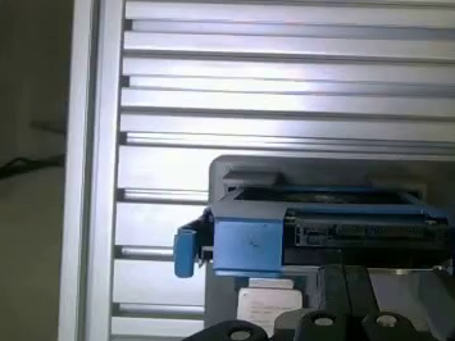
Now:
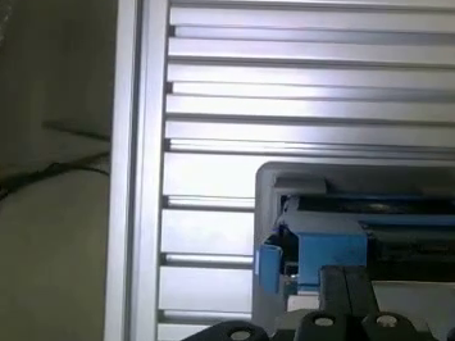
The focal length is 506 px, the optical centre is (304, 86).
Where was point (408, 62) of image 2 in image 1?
[361, 55]
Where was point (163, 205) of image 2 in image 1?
[118, 198]
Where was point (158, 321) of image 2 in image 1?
[112, 314]
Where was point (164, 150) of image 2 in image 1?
[120, 143]
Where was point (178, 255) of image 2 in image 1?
[133, 248]
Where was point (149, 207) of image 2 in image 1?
[104, 200]
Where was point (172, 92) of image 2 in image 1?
[128, 86]
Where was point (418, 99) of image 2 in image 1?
[372, 92]
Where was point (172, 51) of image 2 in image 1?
[128, 45]
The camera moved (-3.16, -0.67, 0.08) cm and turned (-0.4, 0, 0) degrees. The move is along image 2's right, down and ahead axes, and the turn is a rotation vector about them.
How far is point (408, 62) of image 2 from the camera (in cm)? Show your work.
Same point in image 1: (361, 55)
Lens distortion: small
Corrected for the turn = (361, 55) rotated by (0.4, 0, 0) degrees = (361, 51)
Shift in x = 361 - 408 = -47 px
Pixels from centre = 361 - 304 = 57 px
Depth = (focal length * move right - pixels from centre * move ahead) / shift = (506 * (-3.16) - 57 * 0.08) / (-47) = (-1598.96 - 4.56) / (-47) = -1603.52 / (-47) = 34.1 cm
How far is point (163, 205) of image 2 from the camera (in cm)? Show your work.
Same point in image 1: (118, 198)
Lens distortion: small
Corrected for the turn = (118, 198) rotated by (0.4, 0, 0) degrees = (118, 194)
Shift in x = 118 - 163 = -45 px
Pixels from centre = 118 - 304 = -186 px
Depth = (focal length * move right - pixels from centre * move ahead) / shift = (506 * (-3.16) - (-186) * 0.08) / (-45) = (-1598.96 - (-14.88)) / (-45) = -1584.08 / (-45) = 35.2 cm
